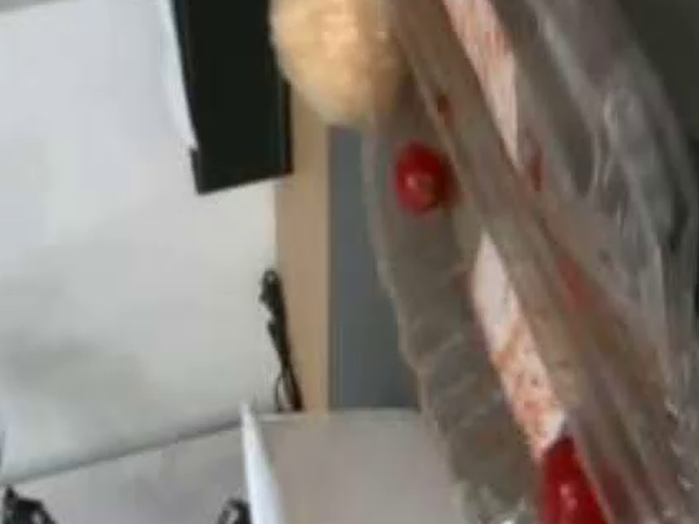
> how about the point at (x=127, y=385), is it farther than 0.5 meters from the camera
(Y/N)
Y.
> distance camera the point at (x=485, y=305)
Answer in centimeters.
It's about 30.5 centimeters away.
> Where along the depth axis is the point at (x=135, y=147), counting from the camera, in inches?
The camera is 34.3 inches from the point at (x=135, y=147).
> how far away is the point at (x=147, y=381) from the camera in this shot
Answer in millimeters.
Estimated at 1064 millimeters.
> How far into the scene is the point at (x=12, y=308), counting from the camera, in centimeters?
Its depth is about 93.4 centimeters.
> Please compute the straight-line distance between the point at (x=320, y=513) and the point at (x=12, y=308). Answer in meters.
Straight line: 0.692 meters.
